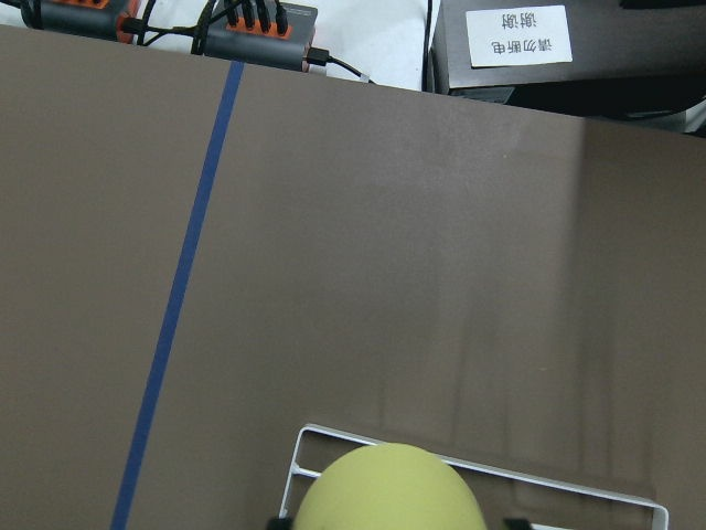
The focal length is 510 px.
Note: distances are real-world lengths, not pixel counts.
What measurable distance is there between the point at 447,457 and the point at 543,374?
0.270 feet

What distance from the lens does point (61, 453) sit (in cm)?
33.4

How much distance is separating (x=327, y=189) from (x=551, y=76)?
0.664 ft

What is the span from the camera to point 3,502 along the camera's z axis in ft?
1.083

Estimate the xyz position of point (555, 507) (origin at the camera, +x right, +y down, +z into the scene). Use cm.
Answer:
(12.6, 15.3, 31.9)

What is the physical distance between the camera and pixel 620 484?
32.0cm

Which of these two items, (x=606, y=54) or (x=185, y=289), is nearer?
(x=185, y=289)

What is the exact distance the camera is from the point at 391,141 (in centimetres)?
36.1

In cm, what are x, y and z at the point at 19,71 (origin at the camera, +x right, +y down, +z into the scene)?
(-25.0, -14.3, 37.9)

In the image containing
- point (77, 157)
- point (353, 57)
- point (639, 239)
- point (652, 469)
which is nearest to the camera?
point (652, 469)

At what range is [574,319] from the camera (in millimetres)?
338

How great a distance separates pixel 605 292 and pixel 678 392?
7.8cm

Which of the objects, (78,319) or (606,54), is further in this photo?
(606,54)

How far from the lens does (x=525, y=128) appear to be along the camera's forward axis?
35.9cm

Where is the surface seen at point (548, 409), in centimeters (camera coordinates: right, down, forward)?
(12.6, 9.4, 32.9)

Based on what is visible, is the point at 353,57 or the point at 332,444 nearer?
the point at 332,444

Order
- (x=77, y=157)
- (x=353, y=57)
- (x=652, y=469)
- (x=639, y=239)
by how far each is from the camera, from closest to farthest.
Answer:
(x=652, y=469) < (x=639, y=239) < (x=77, y=157) < (x=353, y=57)

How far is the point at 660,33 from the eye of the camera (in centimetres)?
40.4

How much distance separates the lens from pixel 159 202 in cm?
35.9

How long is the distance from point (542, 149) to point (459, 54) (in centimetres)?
11.1

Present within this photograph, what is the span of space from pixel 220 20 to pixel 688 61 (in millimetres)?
392

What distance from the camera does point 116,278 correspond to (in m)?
0.352

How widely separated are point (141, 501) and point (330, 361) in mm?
150
